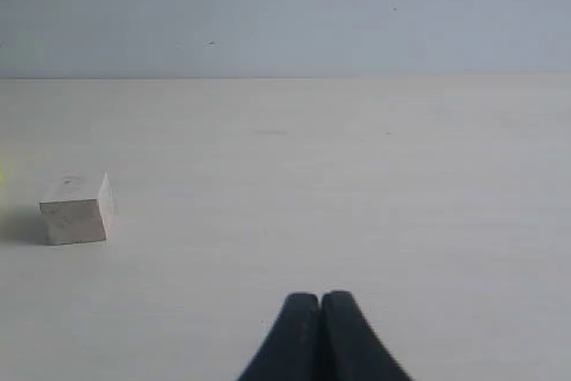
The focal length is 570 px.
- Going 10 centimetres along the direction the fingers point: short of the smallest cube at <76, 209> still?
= Yes
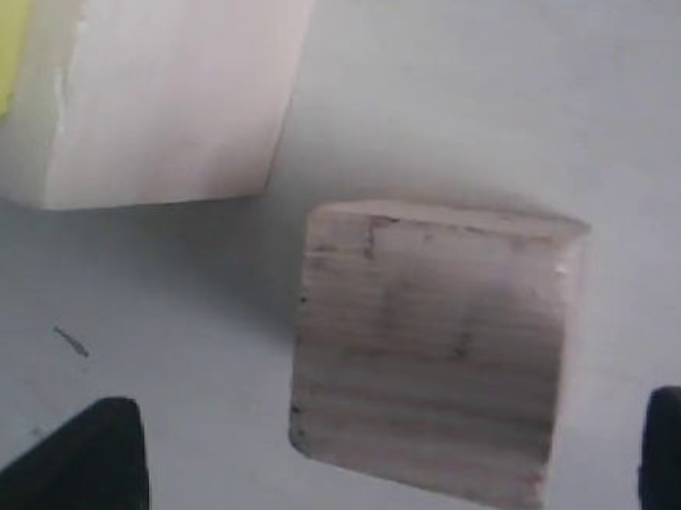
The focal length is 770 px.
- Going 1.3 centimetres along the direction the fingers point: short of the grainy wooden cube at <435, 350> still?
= Yes
